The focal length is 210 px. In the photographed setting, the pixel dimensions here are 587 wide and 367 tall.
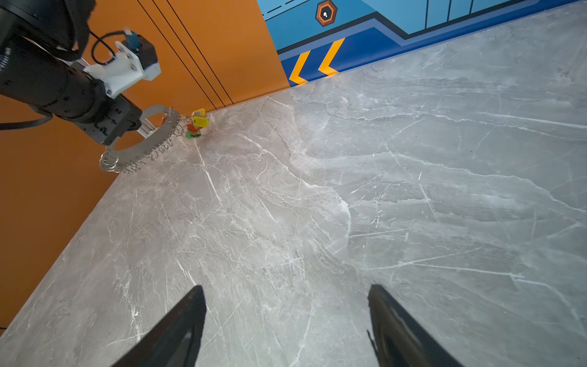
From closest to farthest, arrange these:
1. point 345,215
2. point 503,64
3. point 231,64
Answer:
1. point 345,215
2. point 503,64
3. point 231,64

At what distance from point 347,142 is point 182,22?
0.497 m

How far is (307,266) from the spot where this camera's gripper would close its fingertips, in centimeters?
18.6

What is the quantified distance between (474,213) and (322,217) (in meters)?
0.173

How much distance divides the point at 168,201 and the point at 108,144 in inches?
7.93

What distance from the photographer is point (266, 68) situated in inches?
22.11

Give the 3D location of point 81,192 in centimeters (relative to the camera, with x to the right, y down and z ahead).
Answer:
(-63.1, 4.5, 63.3)

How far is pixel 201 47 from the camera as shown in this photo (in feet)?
1.803

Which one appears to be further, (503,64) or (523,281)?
(503,64)

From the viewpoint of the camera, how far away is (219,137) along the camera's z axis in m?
0.547

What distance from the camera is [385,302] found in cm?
7.9

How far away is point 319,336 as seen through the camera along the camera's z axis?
22.2cm

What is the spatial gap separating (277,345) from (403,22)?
0.578m

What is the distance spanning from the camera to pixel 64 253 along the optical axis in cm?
53.3

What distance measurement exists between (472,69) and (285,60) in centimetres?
38.4

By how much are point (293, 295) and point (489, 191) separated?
25.4cm

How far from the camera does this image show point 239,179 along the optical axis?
42.0 centimetres

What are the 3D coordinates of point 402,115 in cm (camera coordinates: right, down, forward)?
(19.5, -9.7, 34.6)

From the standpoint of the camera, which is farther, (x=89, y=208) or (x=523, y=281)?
(x=89, y=208)

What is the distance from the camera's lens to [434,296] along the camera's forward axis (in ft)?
0.664

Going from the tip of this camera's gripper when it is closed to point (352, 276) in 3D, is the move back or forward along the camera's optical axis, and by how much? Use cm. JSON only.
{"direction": "forward", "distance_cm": 14.7}

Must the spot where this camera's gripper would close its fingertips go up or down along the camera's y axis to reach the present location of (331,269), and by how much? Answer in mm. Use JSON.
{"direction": "down", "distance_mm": 57}

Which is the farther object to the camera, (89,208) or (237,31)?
(89,208)

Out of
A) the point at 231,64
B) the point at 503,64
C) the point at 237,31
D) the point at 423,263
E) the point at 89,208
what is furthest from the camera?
the point at 89,208

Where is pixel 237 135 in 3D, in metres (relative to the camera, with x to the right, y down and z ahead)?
(-0.123, -0.098, 0.517)

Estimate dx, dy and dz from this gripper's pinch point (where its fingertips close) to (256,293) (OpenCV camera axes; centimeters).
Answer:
(-3.9, 9.5, 18.1)

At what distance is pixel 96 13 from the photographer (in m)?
0.529
